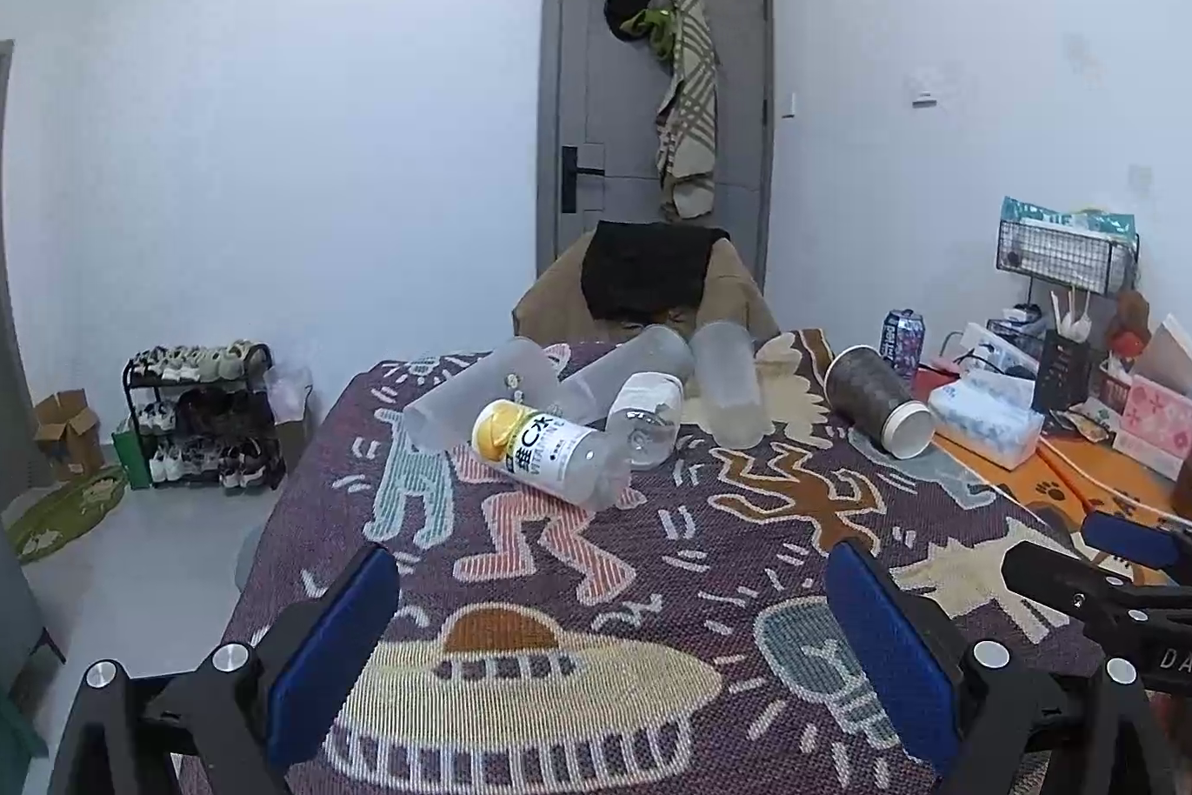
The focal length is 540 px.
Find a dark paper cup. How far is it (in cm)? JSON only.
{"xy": [863, 389], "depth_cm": 54.8}
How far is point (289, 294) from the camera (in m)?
1.679
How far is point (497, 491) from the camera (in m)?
0.450
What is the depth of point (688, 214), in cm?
178.5
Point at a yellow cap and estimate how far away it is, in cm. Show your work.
Location: (502, 420)
Endpoints: (479, 454), (515, 403)
Apparent size = √((515 − 479)² + (454 − 403)²) = 62 px
Physical size ≈ 5.3 cm
Depth = focal length × physical size ÷ apparent size = 540 × 5.3 ÷ 62 = 46.2 cm
